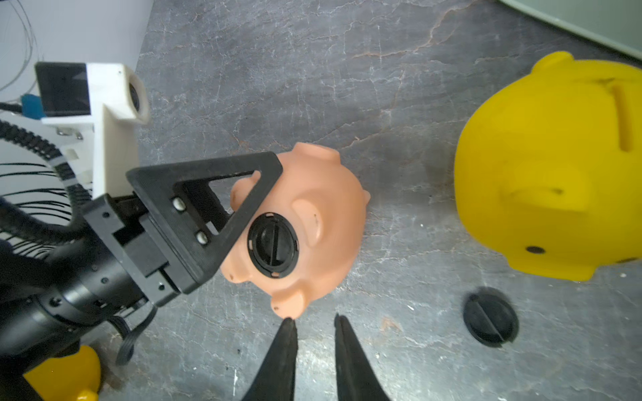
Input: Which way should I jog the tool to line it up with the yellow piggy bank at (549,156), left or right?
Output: right
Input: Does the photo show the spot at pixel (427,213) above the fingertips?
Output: yes
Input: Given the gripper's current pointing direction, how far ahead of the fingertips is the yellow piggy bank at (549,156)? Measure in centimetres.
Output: 4.4
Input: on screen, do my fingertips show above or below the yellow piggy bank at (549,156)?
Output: below
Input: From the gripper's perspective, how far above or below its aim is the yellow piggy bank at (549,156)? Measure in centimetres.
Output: up 5.7
